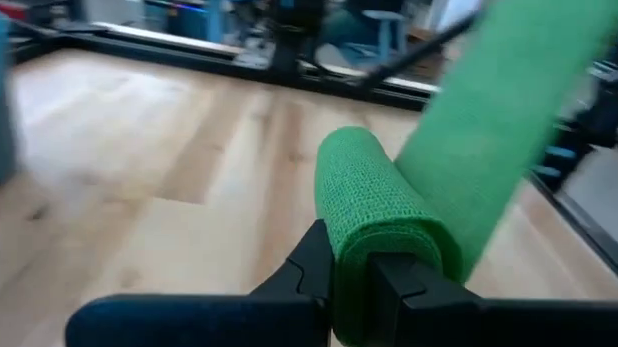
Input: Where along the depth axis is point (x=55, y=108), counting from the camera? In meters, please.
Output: approx. 0.377 meters
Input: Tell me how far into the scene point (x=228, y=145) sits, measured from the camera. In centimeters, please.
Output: approx. 38.0 centimeters
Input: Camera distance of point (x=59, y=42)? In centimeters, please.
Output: approx. 51.8 centimeters
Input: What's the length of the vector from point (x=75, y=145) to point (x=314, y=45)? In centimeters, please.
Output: approx. 38.1 centimeters
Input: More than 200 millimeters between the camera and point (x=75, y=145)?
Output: yes
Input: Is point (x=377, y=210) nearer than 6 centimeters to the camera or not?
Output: no
